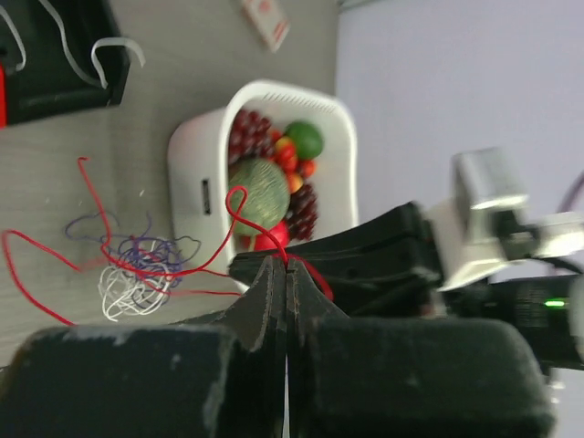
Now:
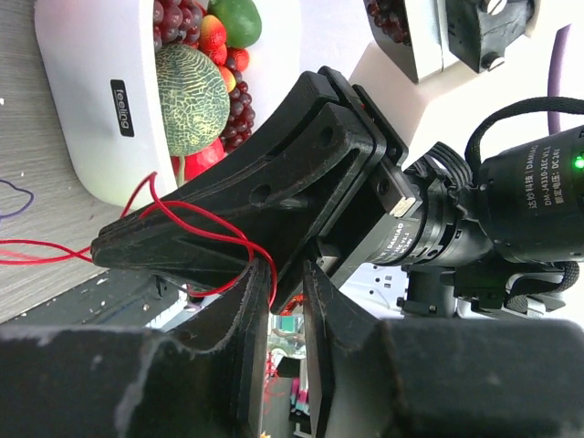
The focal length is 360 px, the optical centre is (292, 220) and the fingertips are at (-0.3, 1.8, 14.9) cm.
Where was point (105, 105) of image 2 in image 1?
[196, 195]
